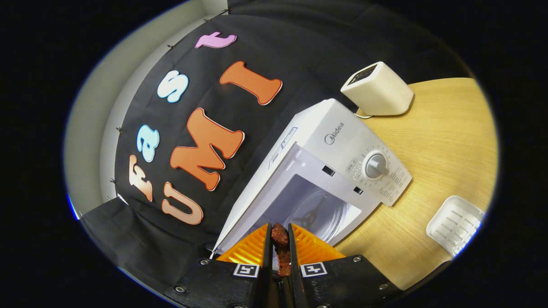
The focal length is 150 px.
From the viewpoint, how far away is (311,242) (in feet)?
0.298

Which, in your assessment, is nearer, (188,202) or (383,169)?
(383,169)

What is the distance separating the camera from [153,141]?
2.038 ft

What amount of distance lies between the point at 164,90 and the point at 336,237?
103.2 cm

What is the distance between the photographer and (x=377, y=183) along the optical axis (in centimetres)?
16.9

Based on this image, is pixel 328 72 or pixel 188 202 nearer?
pixel 328 72

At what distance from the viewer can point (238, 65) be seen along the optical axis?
567 millimetres

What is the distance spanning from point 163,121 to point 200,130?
10.59 inches

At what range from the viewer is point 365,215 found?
229mm

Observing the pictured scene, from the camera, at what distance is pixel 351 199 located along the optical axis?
0.204 m

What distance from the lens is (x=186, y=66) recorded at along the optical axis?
22.07 inches

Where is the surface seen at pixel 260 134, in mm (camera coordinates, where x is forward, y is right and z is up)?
(618, -57, 97)

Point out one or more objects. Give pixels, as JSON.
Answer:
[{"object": "open microwave oven", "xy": [332, 174]}]

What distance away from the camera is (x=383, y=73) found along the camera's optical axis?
223mm

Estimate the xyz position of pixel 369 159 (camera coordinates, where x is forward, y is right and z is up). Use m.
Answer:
(0.159, 0.123, -0.007)

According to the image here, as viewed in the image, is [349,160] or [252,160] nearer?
[349,160]

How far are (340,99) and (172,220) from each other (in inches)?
46.79

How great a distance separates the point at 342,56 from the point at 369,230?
85.3 centimetres
